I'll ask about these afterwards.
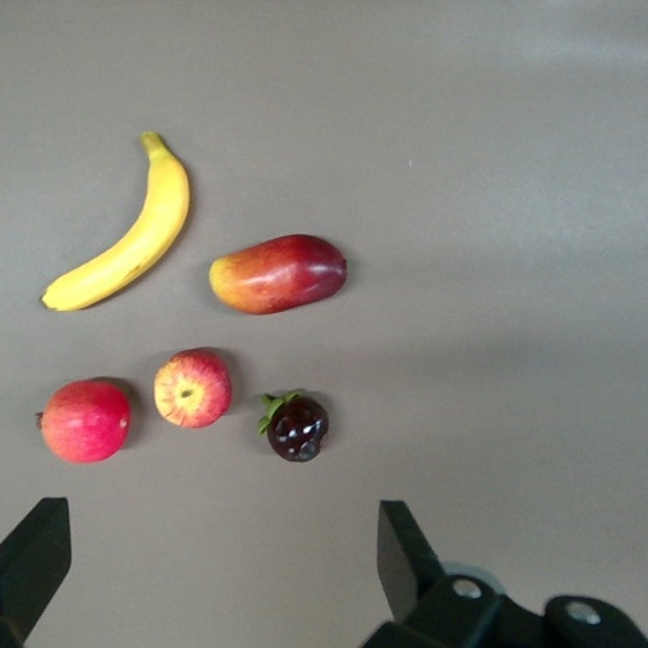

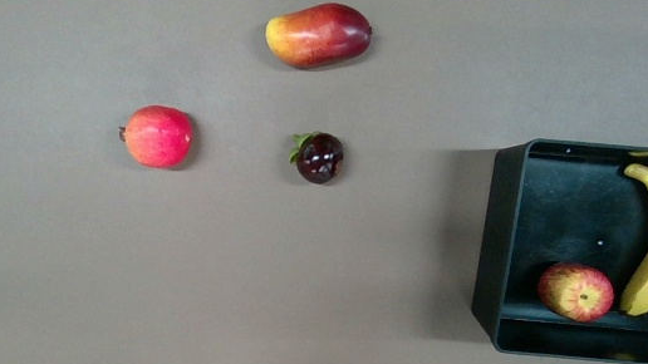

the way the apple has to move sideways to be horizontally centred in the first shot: right.
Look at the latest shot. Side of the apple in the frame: right.
